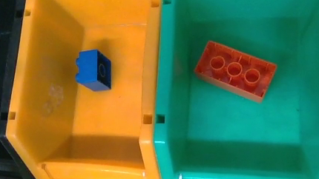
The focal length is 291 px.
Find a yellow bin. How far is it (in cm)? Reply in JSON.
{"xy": [110, 14], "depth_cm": 28.1}
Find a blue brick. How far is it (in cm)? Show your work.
Position in the image: (95, 69)
Endpoints: (93, 49), (93, 90)
Span in the image = 90 - 49 = 41 px
Actual span ≈ 3.9 cm
Depth = focal length * actual span / span in the image = 291 * 3.9 / 41 = 27.7 cm
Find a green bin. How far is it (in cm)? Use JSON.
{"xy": [317, 58], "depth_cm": 20.4}
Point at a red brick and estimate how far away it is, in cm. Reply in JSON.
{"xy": [235, 71], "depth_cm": 25.3}
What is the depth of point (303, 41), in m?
0.24
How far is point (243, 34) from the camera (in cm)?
27.2
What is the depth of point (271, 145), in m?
0.25
